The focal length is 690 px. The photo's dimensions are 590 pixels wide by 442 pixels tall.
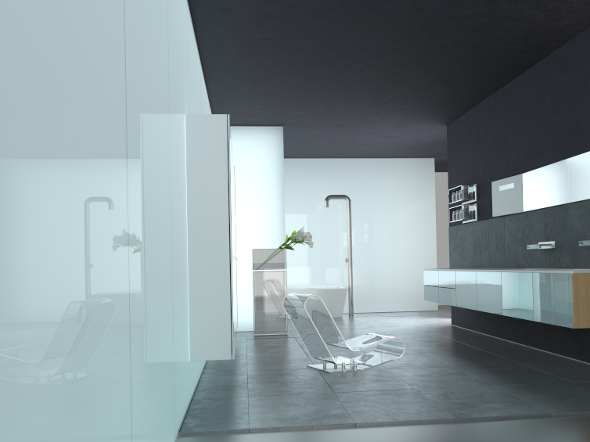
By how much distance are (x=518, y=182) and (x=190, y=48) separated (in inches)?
195

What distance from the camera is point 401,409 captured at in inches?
218

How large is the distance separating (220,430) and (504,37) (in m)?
5.59

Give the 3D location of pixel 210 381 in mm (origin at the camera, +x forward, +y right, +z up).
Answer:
(7236, -878, -1677)

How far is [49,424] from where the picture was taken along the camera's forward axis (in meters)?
1.79

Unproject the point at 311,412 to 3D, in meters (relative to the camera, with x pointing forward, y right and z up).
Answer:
(5.54, 0.13, -1.55)

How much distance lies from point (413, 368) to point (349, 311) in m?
8.25

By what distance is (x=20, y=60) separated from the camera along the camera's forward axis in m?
1.65

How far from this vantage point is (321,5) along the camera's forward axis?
703 cm

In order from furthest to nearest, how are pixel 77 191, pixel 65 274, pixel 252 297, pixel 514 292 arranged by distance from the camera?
1. pixel 252 297
2. pixel 514 292
3. pixel 77 191
4. pixel 65 274

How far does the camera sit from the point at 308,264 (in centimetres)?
1667

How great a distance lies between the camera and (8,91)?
61.2 inches

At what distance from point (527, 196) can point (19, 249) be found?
28.2 feet

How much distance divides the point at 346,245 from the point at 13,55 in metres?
15.3

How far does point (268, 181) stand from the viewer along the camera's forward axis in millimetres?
12869

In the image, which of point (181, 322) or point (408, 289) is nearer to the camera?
point (181, 322)

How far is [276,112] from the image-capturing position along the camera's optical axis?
1185cm

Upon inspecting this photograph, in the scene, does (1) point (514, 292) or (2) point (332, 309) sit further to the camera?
(2) point (332, 309)

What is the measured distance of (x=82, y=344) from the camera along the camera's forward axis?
2.17m

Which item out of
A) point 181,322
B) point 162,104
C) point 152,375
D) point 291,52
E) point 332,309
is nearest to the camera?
point 152,375

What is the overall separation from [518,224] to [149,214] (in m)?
7.08

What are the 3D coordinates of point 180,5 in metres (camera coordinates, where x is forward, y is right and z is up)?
(6.11, -0.98, 1.84)

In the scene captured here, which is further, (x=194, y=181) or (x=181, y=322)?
(x=194, y=181)
